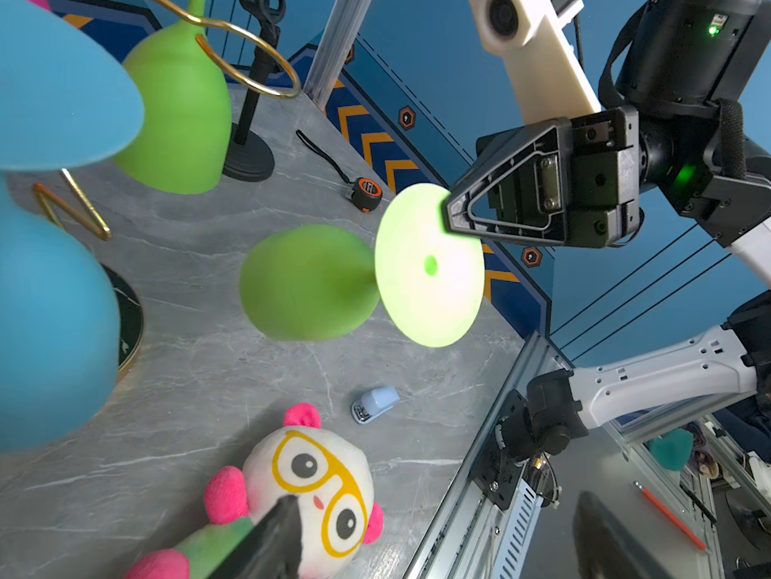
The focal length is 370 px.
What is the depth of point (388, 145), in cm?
86.1
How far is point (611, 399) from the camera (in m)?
0.46
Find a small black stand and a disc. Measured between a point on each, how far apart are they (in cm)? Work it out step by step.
Small black stand: at (251, 162), depth: about 57.5 cm
Disc: at (428, 263), depth: about 18.5 cm
Gap in the image plane: about 33.9 cm
Depth gap = 57.5 - 18.5 = 39.0 cm
Total distance = sqrt(gap in the image plane^2 + depth gap^2) = sqrt(33.9^2 + 39.0^2) = 51.7 cm
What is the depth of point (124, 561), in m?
0.28
